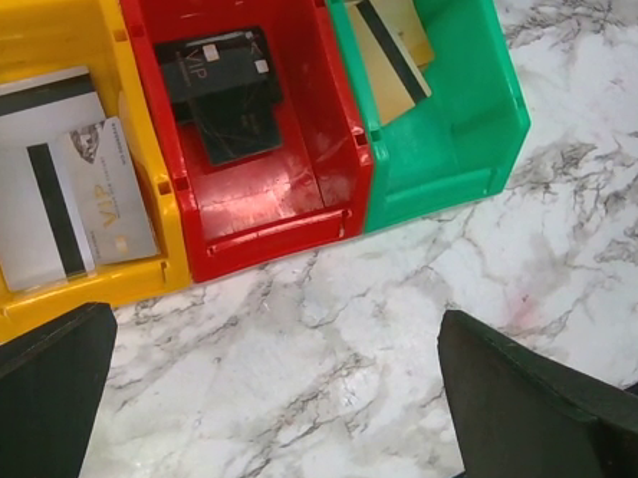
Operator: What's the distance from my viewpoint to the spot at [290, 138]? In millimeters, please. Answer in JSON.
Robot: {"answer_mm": 409}
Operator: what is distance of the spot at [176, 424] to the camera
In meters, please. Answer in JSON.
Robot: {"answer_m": 0.371}
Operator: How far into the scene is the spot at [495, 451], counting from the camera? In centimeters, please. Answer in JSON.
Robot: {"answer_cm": 10.8}
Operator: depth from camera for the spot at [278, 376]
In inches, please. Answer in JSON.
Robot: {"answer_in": 15.6}
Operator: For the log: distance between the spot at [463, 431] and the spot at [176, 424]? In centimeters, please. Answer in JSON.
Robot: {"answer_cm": 28.6}
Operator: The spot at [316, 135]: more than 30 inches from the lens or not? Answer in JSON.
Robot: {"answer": false}
